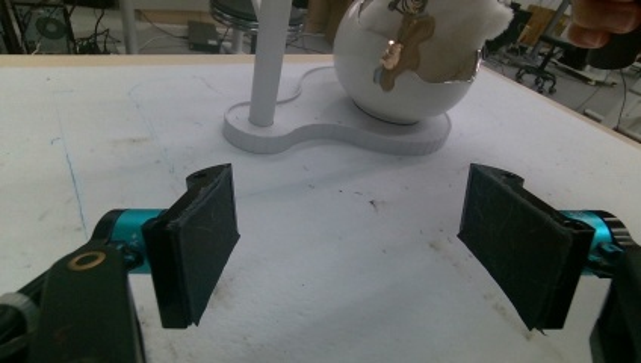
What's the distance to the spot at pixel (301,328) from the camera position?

about 158 mm

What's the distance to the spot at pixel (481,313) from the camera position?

about 188 mm

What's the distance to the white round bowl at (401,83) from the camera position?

about 271 mm

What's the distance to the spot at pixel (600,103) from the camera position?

about 2745 mm

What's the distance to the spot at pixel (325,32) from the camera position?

about 2679 mm

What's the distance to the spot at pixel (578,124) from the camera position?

about 506 mm

